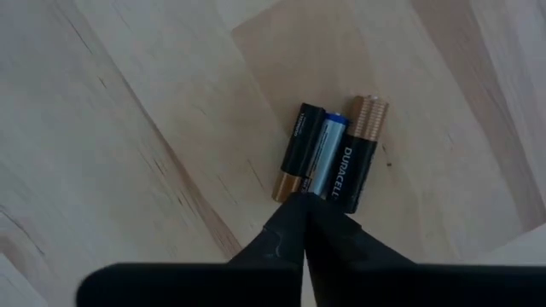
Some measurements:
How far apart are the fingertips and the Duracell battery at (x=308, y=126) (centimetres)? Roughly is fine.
I estimate 3 centimetres.
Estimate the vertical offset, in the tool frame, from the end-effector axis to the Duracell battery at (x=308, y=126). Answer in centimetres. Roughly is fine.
The gripper should go 3 centimetres up.
